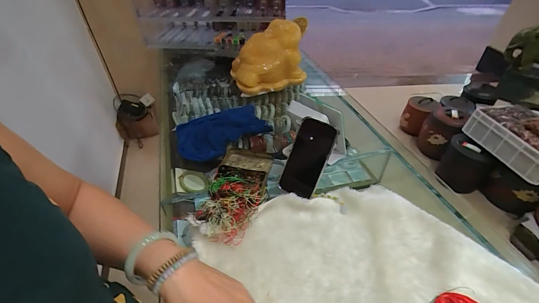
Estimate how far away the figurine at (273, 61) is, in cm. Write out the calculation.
Edges: (275, 19), (274, 91)
True size ≈ 23.7 cm
Size in the image = √((275 - 274)² + (91 - 19)²) = 72 px
Focal length ≈ 270 px
Depth = focal length × true size / size in the image = 270 × 23.7 / 72 = 88.9 cm
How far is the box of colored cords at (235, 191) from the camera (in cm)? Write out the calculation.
Edges: (266, 153), (212, 241)
True size ≈ 21.1 cm
Size in the image = √((266 - 212)² + (241 - 153)²) = 103 px
Depth = focal length × true size / size in the image = 270 × 21.1 / 103 = 55.3 cm
